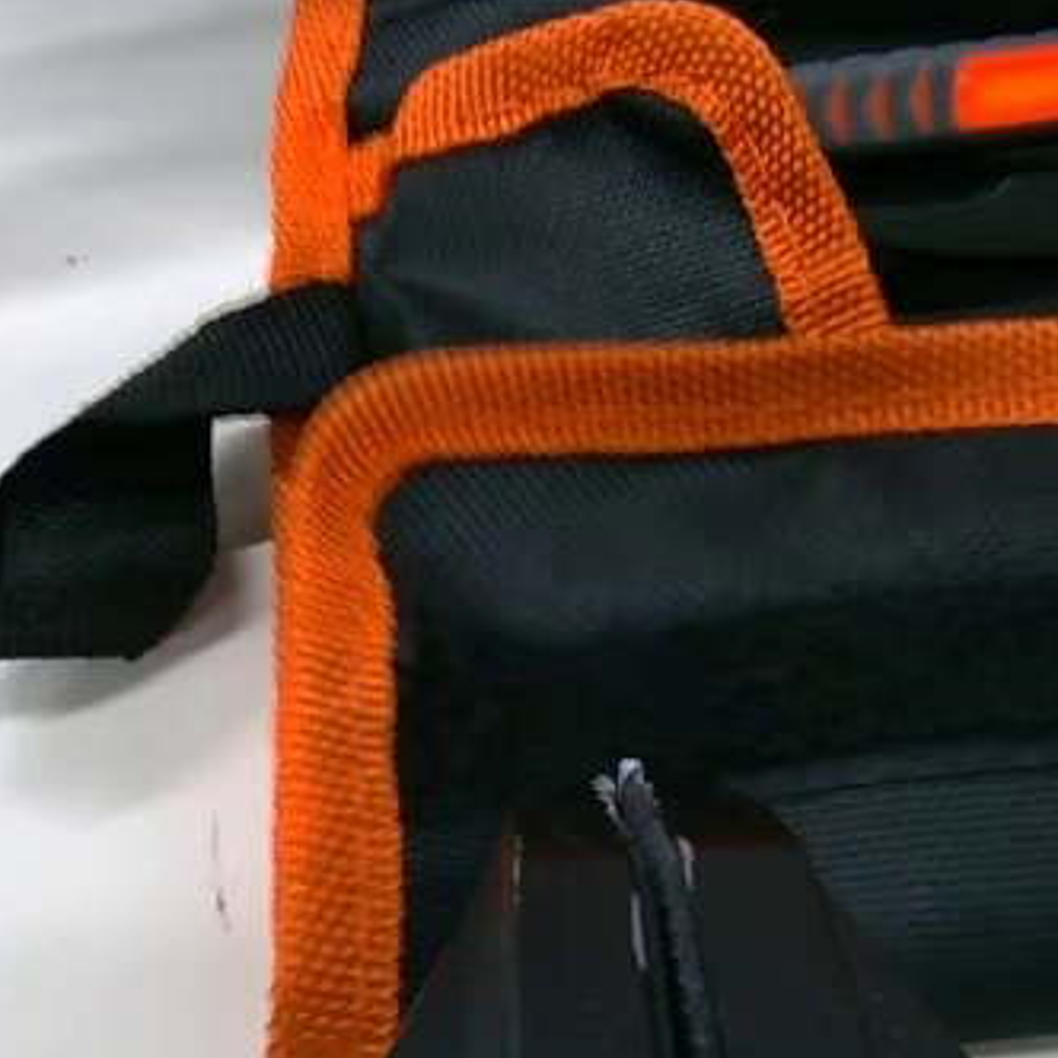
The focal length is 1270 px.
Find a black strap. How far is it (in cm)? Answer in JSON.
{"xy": [87, 556], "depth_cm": 11.9}
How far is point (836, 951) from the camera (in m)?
0.07
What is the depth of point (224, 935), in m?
0.10
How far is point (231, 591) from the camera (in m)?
0.13
